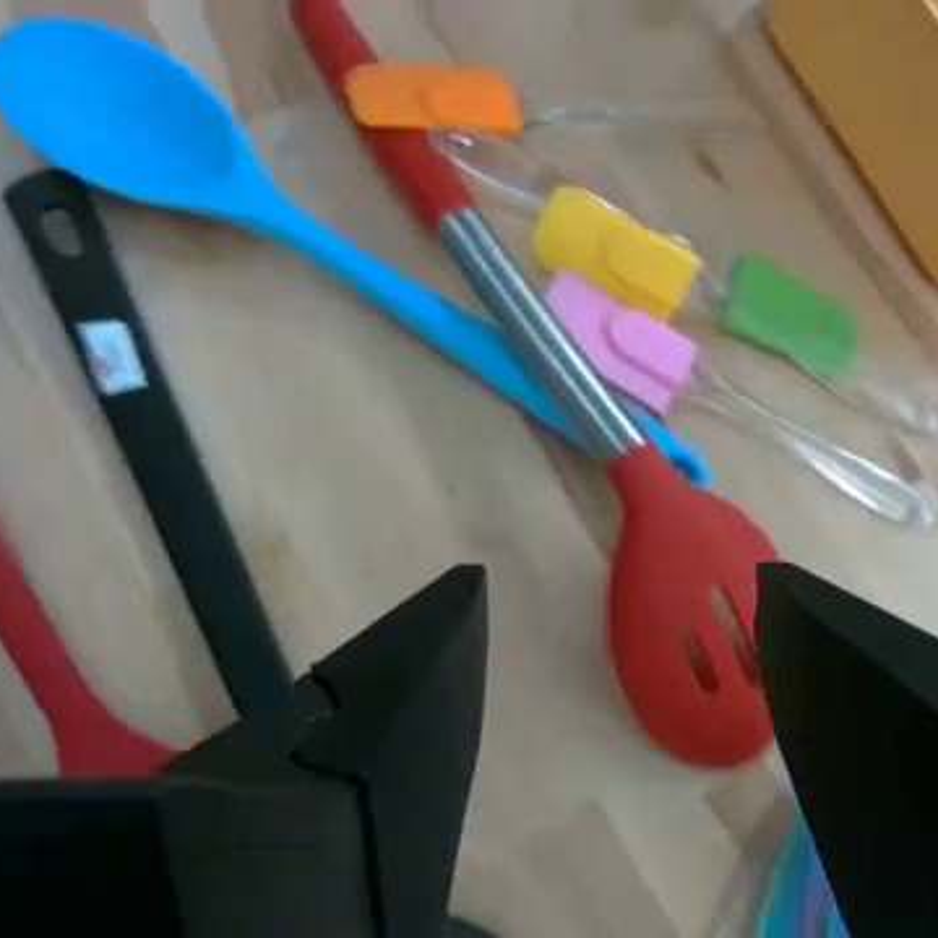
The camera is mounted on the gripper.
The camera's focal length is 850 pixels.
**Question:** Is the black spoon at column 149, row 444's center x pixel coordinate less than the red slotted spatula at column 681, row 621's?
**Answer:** Yes

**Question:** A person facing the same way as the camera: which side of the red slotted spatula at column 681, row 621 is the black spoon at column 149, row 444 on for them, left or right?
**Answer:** Left

